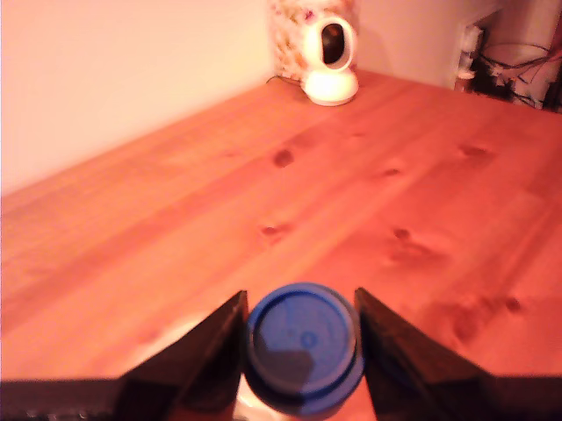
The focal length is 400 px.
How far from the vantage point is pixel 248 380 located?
0.356 feet

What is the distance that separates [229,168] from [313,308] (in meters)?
0.401

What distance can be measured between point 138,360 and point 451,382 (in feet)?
0.933

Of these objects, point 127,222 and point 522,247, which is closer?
point 522,247

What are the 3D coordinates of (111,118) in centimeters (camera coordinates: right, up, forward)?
(-24.0, 13.3, 55.5)

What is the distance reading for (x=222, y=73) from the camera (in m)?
0.658

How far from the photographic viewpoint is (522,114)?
54.1 centimetres

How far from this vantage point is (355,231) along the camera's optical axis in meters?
0.389

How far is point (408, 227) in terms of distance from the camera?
386 mm

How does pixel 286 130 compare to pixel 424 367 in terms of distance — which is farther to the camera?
pixel 286 130

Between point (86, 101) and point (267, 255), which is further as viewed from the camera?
point (86, 101)

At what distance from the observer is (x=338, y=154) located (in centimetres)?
50.3

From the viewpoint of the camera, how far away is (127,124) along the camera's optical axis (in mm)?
575

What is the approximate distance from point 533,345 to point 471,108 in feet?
1.277

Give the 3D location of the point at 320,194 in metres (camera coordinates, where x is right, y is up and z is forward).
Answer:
(0.041, 0.022, 0.441)

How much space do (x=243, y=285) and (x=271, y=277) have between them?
0.084ft

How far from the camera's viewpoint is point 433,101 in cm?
59.8

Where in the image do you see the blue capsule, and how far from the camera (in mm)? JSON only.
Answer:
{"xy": [302, 347], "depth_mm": 109}
